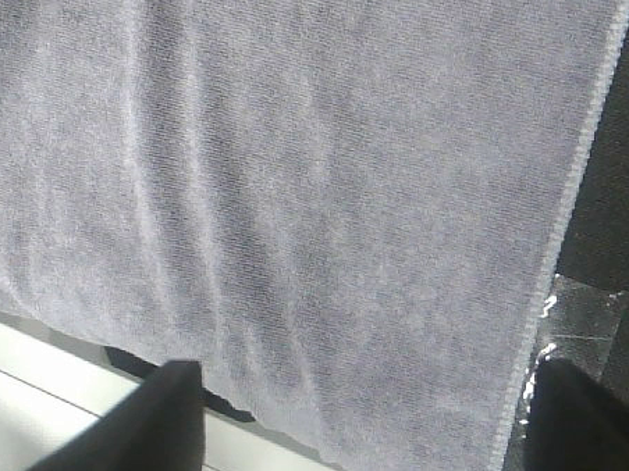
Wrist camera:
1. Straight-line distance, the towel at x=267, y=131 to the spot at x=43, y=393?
15.7 inches.
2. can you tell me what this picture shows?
a close-up of a soft grey cloth with some folds, lying over a dark surface with a pale edge at the bottom left and dark gripper fingers at the bottom.
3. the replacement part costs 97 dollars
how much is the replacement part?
97 dollars
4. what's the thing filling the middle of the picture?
it's a grey cloth that looks like a towel.
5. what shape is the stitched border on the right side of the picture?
it's a long, nearly straight strip running at a slant.
